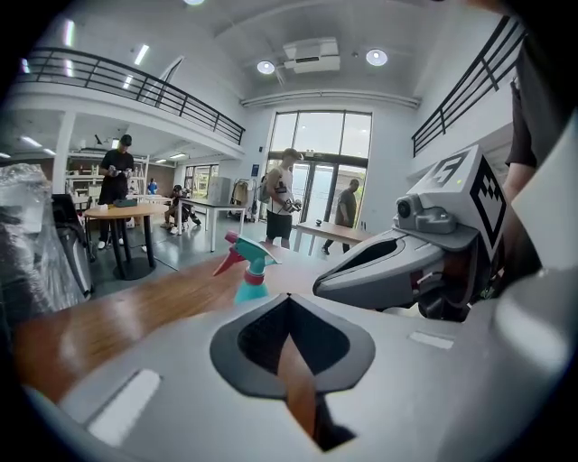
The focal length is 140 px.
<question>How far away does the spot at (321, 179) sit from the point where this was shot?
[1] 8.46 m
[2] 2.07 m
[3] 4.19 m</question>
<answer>3</answer>
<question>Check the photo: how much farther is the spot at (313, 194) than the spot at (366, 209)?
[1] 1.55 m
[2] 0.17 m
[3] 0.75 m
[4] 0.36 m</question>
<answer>3</answer>
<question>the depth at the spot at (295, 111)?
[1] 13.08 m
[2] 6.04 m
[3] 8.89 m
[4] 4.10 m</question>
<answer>4</answer>
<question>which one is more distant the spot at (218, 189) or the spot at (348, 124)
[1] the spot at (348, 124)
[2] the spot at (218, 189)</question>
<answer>2</answer>
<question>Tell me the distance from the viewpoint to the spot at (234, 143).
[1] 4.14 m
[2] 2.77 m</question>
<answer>1</answer>
